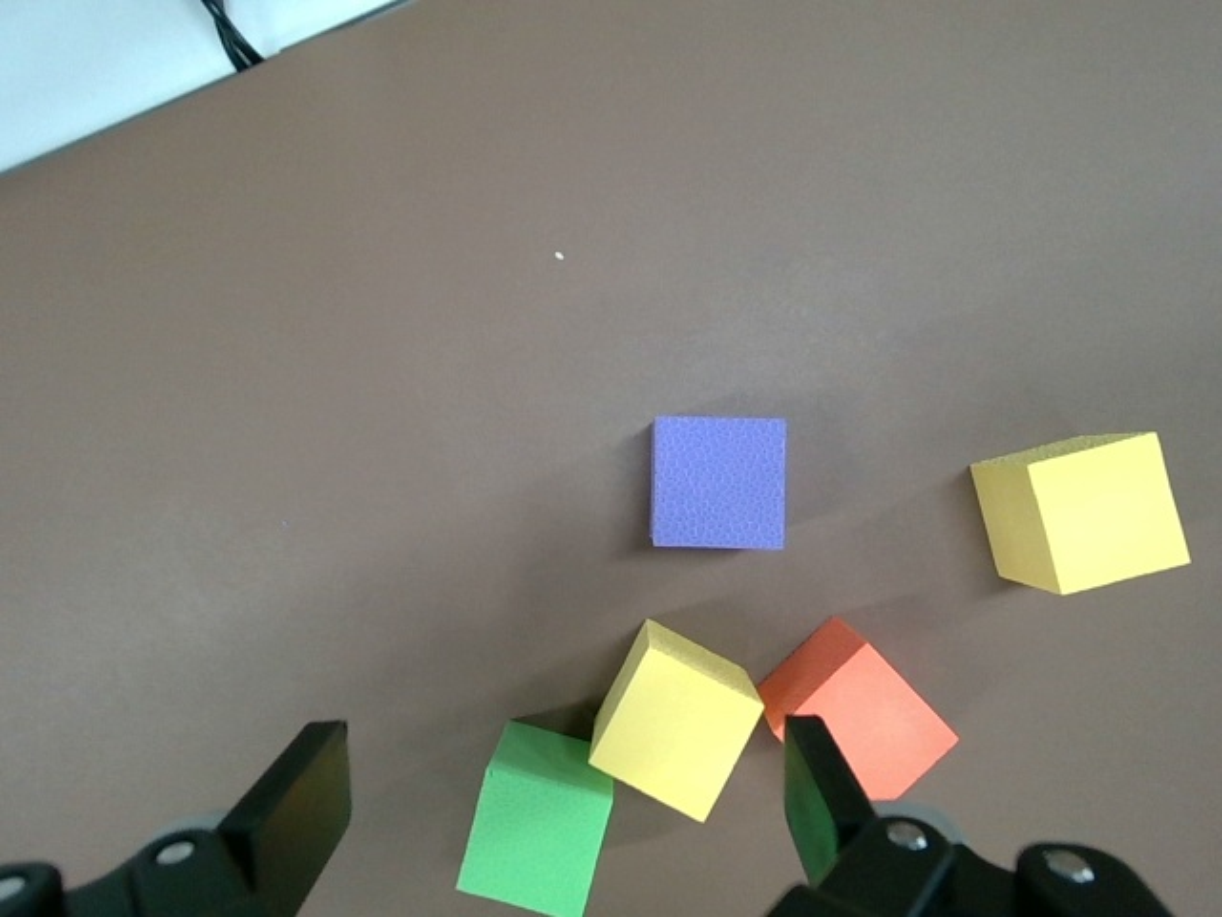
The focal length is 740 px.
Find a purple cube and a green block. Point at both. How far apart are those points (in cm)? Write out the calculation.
Purple cube: at (718, 467), depth ~ 34.0 cm
Green block: at (545, 803), depth ~ 34.3 cm
Offset across the image ~ 17.6 cm
Depth offset = 34.3 - 34.0 = 0.3 cm
Total distance = sqrt(offset across the image**2 + depth offset**2) = sqrt(17.6**2 + 0.3**2) = 17.6 cm
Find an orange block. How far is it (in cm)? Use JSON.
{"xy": [888, 734], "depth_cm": 33.9}
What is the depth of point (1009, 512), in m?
0.363
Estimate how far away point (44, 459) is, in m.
0.405
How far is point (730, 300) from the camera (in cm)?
39.6
